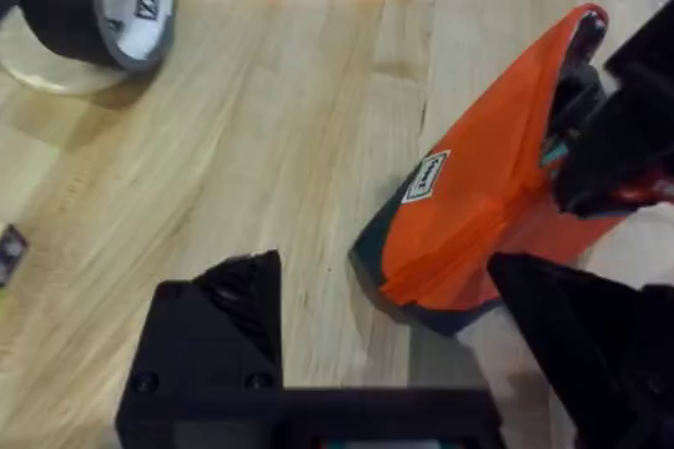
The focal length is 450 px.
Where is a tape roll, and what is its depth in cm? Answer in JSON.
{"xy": [110, 33], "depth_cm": 25.2}
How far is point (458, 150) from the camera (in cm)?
25.0
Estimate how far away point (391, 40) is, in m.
0.379
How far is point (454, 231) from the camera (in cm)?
21.2
